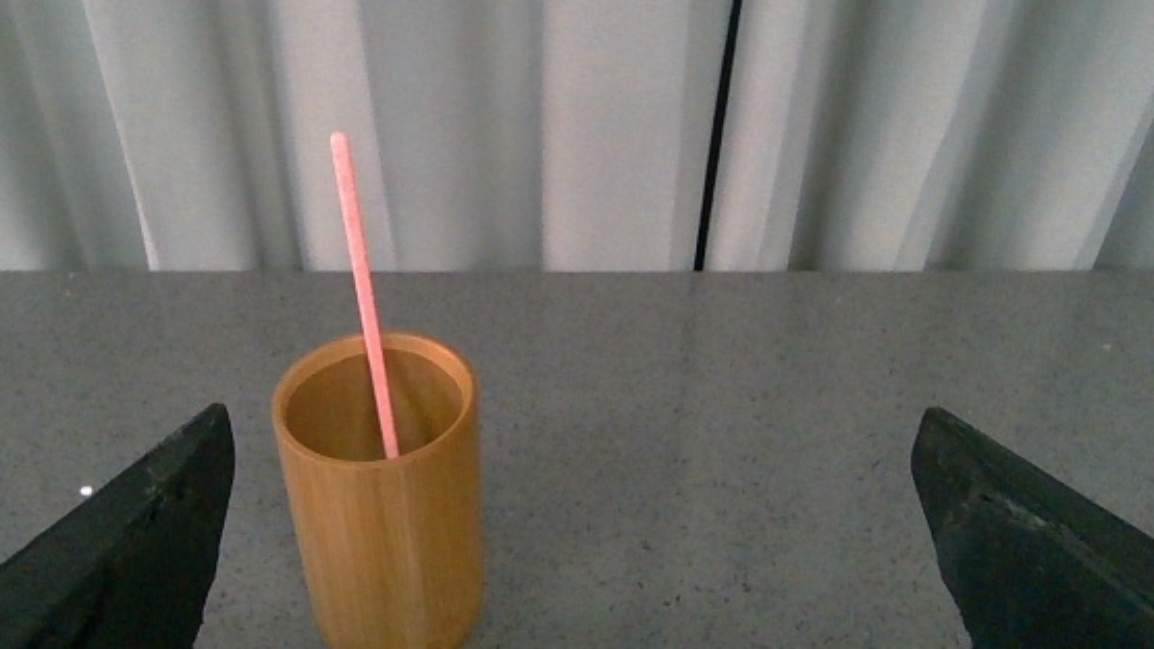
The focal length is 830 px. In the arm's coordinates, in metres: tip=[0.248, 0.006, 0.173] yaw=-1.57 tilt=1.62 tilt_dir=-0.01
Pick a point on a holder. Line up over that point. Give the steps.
Holder: at (383, 535)
Spot straight below the gripper: below the image
Offset right in the image ≈ -0.053 m
Offset up in the image ≈ 0.150 m
Image right, in the arm's axes = (cos(yaw), sin(yaw)) = (cos(-1.57), sin(-1.57)) = (0.001, -1.000)
Image up, in the arm's axes = (-sin(yaw), cos(yaw)) = (1.000, 0.001)
Move = offset right × image right + offset up × image up = -0.053 × (0.001, -1.000) + 0.150 × (1.000, 0.001) = (0.150, 0.053) m
New position = tip + move = (0.248, 0.006) + (0.150, 0.053) = (0.398, 0.059) m
Length of the move = √(0.150² + 0.053²) = 0.159 m
Lined up before moving (within 0.02 m)? 0.159 ≥ 0.02, so no
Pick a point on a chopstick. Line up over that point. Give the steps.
Chopstick: at (366, 296)
Spot straight below the gripper: below the image
Offset right in the image ≈ -0.063 m
Offset up in the image ≈ 0.226 m
Image right, in the arm's axes = (cos(yaw), sin(yaw)) = (cos(-1.57), sin(-1.57)) = (0.001, -1.000)
Image up, in the arm's axes = (-sin(yaw), cos(yaw)) = (1.000, 0.001)
Move = offset right × image right + offset up × image up = -0.063 × (0.001, -1.000) + 0.226 × (1.000, 0.001) = (0.226, 0.063) m
New position = tip + move = (0.248, 0.006) + (0.226, 0.063) = (0.474, 0.069) m
Length of the move = √(0.226² + 0.063²) = 0.235 m
Lined up before moving (within 0.02 m)? 0.235 ≥ 0.02, so no
